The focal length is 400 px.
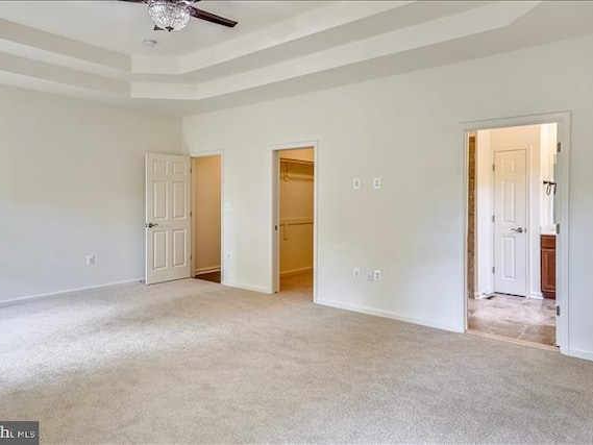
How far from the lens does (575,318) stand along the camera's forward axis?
10.9 ft

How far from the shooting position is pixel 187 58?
4.91 m

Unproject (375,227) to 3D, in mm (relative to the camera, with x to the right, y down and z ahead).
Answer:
(898, 59, 4531)

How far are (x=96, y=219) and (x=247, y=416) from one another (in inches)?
174

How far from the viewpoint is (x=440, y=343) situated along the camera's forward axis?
3.64 m

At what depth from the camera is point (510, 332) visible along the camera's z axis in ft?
12.9

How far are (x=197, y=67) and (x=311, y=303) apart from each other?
321 centimetres

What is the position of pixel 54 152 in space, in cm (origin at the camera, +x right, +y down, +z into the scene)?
(-320, -92, 532)

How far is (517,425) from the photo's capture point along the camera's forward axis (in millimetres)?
2305

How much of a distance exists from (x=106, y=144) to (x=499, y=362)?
5609 millimetres

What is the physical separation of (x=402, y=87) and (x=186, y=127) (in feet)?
12.8

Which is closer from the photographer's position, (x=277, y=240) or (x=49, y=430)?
(x=49, y=430)

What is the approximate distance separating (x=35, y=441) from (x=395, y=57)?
3.95 meters

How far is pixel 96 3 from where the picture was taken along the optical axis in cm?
356

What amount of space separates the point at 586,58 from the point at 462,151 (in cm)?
118

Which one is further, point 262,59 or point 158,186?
point 158,186

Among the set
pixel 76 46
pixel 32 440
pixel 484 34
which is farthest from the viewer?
pixel 76 46

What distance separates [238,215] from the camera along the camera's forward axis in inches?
237

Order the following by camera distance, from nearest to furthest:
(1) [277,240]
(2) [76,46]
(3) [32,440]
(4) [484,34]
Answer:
(3) [32,440], (4) [484,34], (2) [76,46], (1) [277,240]

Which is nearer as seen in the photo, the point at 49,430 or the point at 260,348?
the point at 49,430

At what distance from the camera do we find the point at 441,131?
13.2 feet

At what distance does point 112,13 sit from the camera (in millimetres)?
3742

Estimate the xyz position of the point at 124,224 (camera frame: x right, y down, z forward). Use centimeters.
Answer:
(-262, 3, 612)
